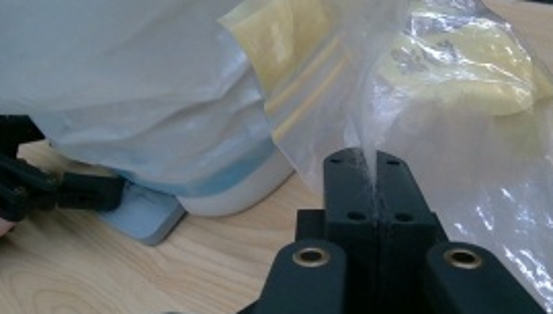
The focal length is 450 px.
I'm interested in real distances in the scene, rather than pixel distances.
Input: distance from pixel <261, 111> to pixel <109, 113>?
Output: 3.0 inches.
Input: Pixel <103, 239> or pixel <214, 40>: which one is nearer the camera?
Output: Pixel <214, 40>.
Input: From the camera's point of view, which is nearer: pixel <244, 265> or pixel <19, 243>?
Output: Pixel <244, 265>.
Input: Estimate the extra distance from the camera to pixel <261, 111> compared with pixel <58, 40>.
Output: 3.1 inches.
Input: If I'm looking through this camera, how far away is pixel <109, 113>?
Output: 8.9 inches.
